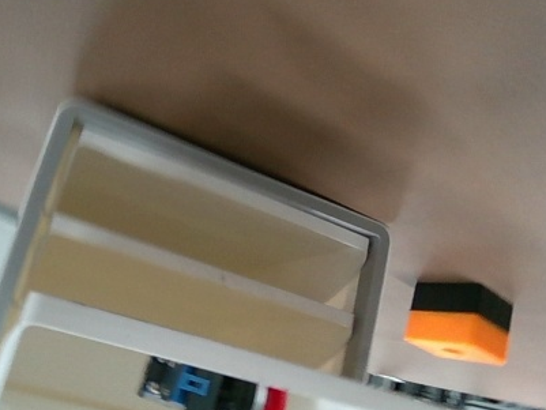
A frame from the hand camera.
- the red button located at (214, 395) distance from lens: 283 millimeters.
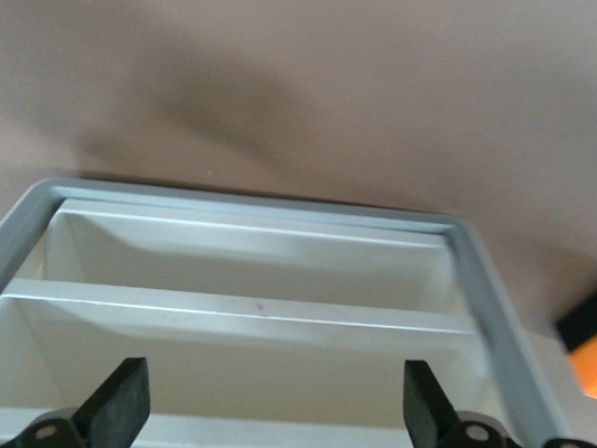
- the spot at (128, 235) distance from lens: 284 millimeters.
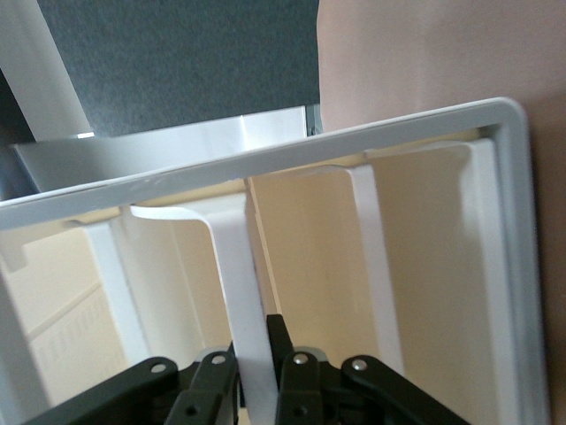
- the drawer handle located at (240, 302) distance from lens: 124 millimeters.
